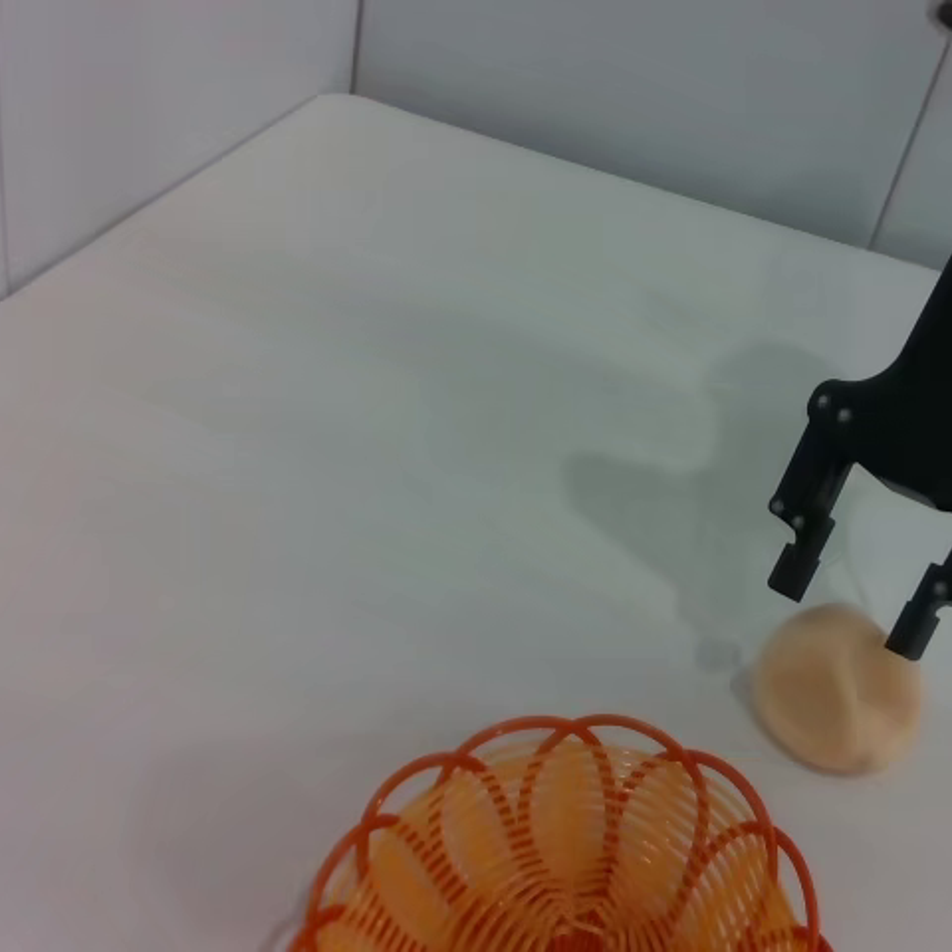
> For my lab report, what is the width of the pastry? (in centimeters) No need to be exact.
About 6 centimetres, judging by the image.
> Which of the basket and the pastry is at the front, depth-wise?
Should be the basket.
